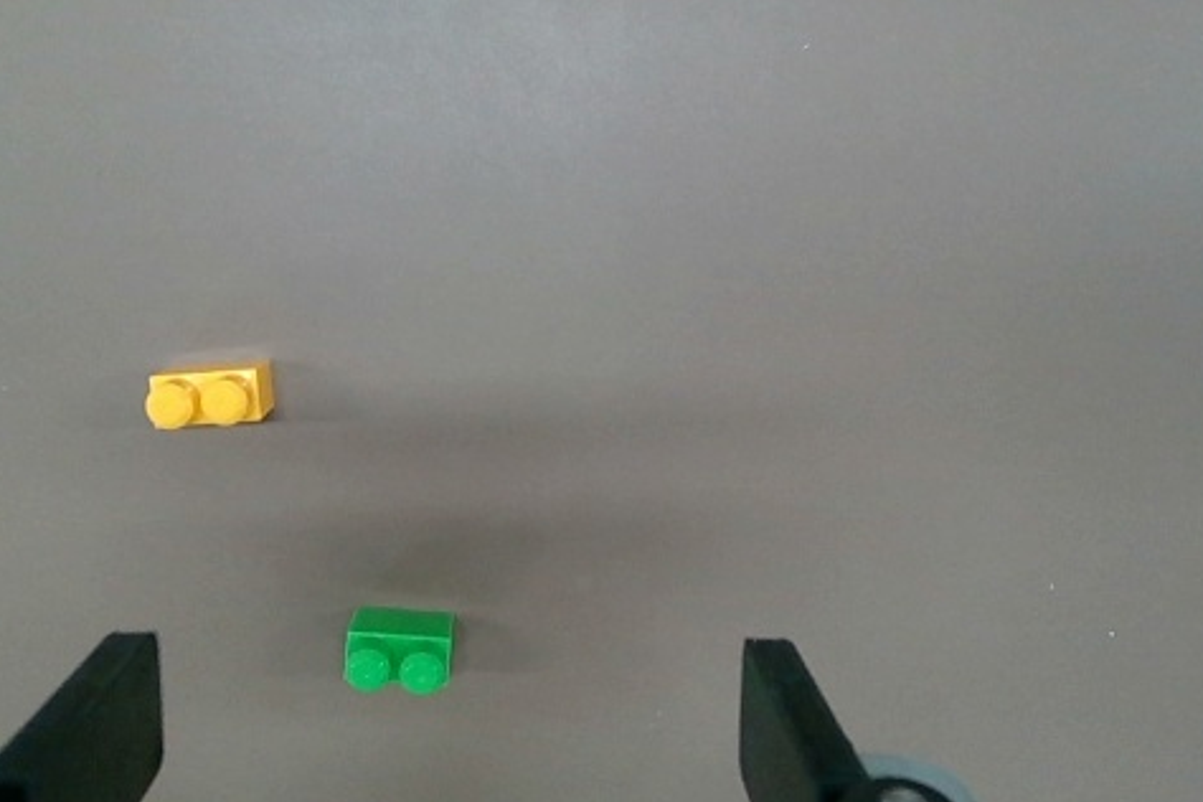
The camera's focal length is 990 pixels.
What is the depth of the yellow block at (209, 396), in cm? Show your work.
Real size ≈ 7.2 cm
Endpoints: (145, 404), (273, 389)
Apparent size = √((273 - 145)² + (404 - 389)²) = 129 px
Depth = focal length · real size / apparent size = 990 · 7.2 / 129 = 55.3 cm
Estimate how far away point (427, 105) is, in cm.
59.4
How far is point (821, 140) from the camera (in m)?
0.603
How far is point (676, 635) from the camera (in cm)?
63.4
